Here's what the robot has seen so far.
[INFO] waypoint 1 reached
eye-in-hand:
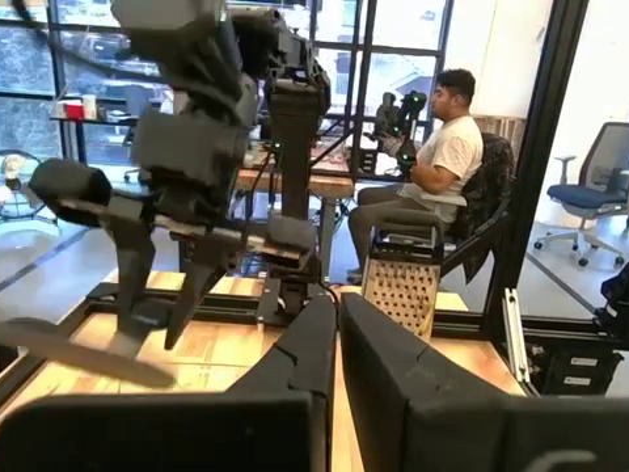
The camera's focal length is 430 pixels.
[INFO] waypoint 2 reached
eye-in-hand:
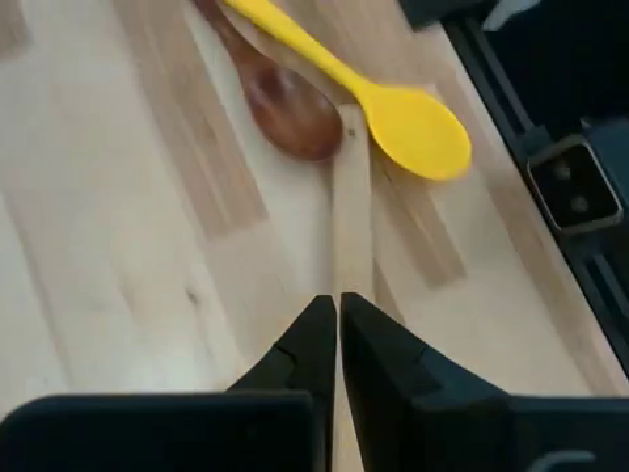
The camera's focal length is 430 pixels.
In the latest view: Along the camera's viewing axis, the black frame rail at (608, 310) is 0.23 meters out.
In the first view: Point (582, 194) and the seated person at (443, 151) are 1.97 meters apart.
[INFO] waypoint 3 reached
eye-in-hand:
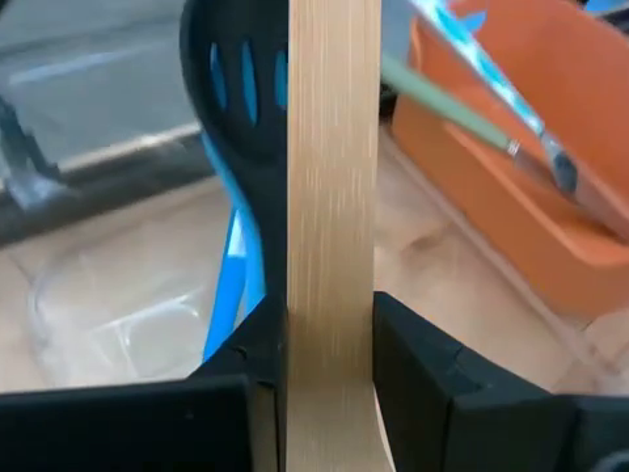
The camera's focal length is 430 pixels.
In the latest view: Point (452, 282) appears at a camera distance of 0.25 meters.
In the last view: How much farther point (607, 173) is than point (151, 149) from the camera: 0.05 meters.
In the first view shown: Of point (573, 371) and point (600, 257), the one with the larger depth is point (600, 257).
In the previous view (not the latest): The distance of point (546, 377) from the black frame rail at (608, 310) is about 0.05 meters.
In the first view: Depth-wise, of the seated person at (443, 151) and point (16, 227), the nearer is the seated person at (443, 151).
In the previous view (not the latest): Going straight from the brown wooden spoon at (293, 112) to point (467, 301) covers 0.14 meters.
